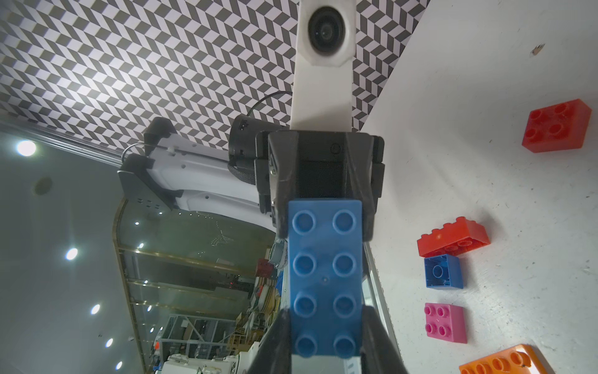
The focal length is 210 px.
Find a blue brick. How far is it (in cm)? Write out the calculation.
Position in the image: (325, 221)
Opposite edges: (289, 278), (361, 278)
Apparent size = 361 - 289 = 72 px
Physical size ≈ 3.0 cm
Depth = focal length * physical size / apparent size = 210 * 3.0 / 72 = 8.8 cm
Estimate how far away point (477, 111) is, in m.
0.25
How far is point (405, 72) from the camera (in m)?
0.43
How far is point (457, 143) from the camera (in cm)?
26.6
